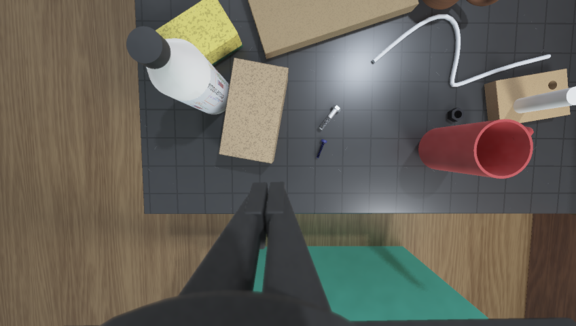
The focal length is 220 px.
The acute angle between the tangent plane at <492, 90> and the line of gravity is 0 deg.
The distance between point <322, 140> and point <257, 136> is 10.9 centimetres.
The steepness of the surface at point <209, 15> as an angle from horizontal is 0 deg.
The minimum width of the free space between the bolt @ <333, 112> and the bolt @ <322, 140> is 1.4 centimetres.
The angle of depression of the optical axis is 86 deg.
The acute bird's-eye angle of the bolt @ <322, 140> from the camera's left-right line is 69 deg.
